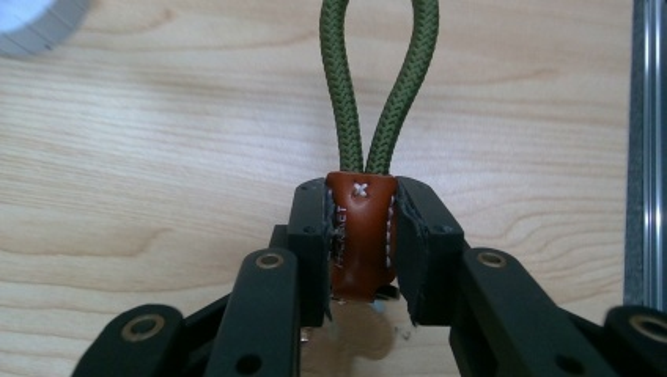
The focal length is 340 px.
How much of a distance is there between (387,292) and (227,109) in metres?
0.104

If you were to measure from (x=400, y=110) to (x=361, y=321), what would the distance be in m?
0.089

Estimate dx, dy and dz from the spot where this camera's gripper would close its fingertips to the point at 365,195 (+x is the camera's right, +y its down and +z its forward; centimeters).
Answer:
(0.0, -0.7, -1.9)

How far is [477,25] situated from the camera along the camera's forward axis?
0.518 ft

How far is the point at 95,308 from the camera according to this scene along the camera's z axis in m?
0.137

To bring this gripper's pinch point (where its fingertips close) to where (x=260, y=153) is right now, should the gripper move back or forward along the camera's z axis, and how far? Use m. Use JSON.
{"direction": "forward", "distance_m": 0.035}

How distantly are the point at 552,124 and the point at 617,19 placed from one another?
63mm

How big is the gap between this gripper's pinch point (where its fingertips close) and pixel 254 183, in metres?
0.055

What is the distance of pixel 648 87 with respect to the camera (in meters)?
0.157

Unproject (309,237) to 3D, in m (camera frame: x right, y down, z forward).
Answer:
(-0.005, 0.011, 0.074)

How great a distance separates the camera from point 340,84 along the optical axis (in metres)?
0.093

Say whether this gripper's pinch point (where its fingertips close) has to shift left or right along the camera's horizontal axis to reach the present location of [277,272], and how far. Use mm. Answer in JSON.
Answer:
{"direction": "left", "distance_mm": 20}

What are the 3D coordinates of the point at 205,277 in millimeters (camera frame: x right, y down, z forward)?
(-52, 36, 140)

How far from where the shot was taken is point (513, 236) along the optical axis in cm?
14.7

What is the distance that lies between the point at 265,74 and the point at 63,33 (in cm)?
8.9

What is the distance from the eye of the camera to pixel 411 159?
0.490 feet

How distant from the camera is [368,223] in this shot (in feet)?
0.304

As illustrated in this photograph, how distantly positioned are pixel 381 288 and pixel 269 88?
100 millimetres

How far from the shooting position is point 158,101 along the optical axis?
0.486 ft

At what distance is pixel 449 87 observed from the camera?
154 mm

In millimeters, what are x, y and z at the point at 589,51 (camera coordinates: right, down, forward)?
(120, -65, 158)

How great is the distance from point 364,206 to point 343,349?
0.076m
